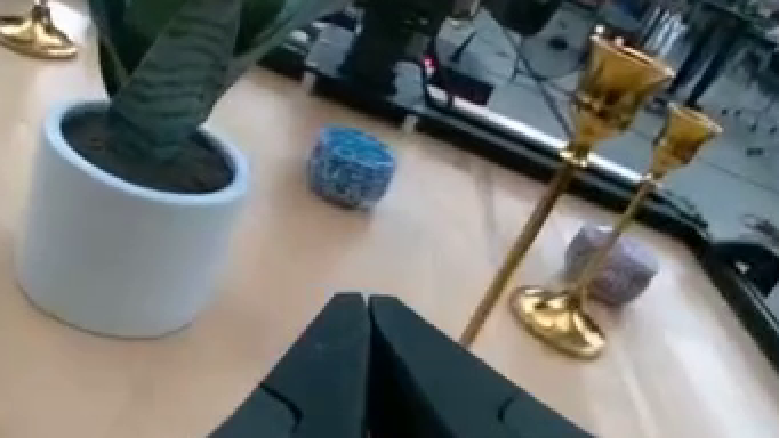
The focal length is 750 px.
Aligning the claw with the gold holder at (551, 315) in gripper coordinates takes 15 centimeters right and 18 centimeters down.
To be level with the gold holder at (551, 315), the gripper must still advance 33 centimeters.
